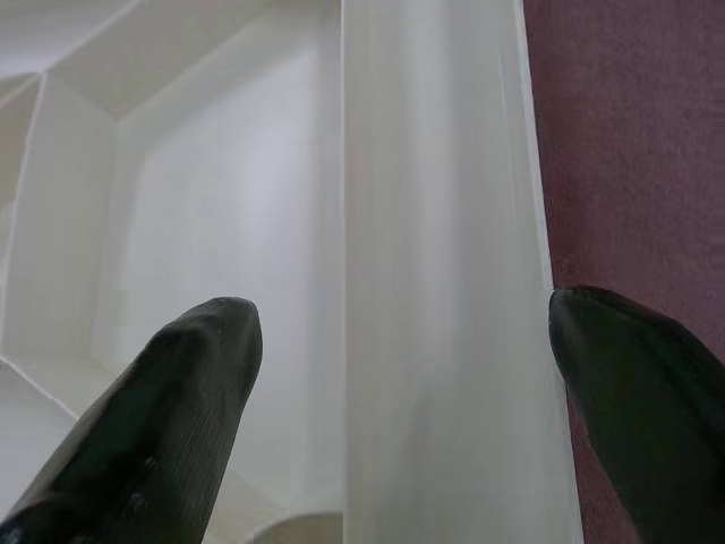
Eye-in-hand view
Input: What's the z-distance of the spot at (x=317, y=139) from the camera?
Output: About 7.3 in from the camera.
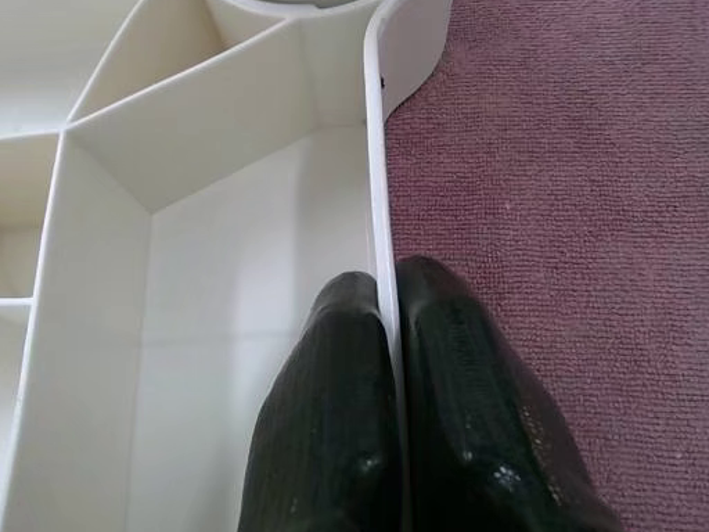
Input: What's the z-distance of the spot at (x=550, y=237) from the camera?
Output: About 5.1 in from the camera.
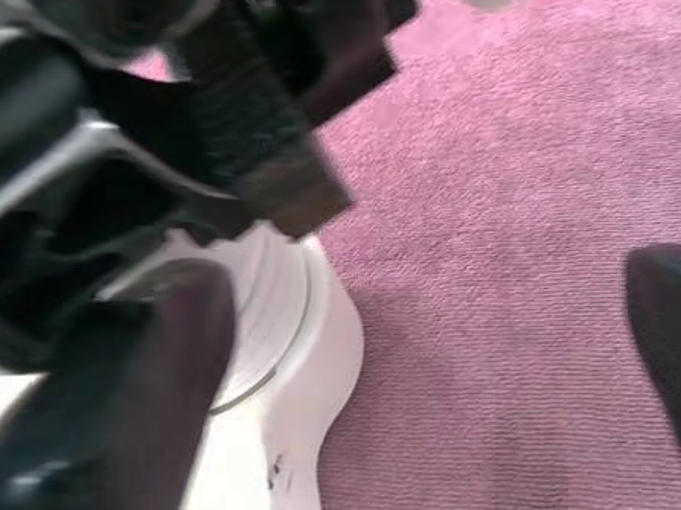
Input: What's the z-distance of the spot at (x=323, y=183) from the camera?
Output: About 3.5 in from the camera.
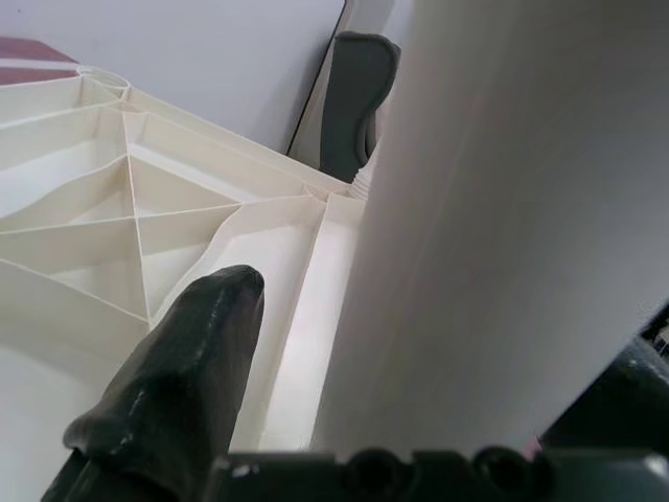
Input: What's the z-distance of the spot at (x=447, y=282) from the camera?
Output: About 2.4 in from the camera.
